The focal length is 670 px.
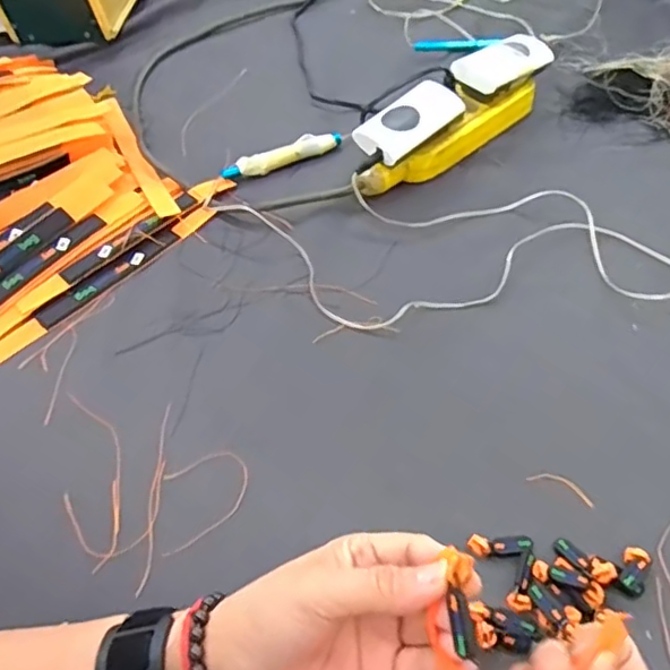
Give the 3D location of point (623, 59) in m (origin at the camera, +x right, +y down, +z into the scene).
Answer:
(0.301, -0.288, 0.698)

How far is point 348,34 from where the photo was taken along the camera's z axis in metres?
0.79

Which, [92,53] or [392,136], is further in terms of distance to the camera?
[92,53]

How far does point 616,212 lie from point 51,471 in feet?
1.64

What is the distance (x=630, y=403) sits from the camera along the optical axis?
48.7 cm

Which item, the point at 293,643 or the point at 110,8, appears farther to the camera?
the point at 110,8

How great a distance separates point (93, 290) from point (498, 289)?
0.34m

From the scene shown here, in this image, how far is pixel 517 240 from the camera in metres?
0.56

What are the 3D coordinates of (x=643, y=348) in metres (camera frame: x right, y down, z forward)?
(0.235, 0.010, 0.510)

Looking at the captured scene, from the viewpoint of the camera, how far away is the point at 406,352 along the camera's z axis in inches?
19.92

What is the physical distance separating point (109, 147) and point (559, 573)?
0.53m

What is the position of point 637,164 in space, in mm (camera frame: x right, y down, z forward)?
(279, -157, 617)

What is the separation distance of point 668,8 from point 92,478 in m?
0.76

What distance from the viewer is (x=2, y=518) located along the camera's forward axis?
0.44 metres

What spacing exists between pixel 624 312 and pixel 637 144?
203 mm

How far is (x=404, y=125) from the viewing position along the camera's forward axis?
1.953ft

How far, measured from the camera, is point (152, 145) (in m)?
0.67

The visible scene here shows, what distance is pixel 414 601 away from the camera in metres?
0.29

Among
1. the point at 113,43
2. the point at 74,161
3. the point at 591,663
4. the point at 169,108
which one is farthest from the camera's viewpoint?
the point at 113,43

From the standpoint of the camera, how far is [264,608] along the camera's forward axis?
11.87 inches

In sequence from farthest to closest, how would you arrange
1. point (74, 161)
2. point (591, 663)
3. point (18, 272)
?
point (74, 161) > point (18, 272) > point (591, 663)

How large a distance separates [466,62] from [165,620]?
0.56 meters

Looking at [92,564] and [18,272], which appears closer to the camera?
[92,564]
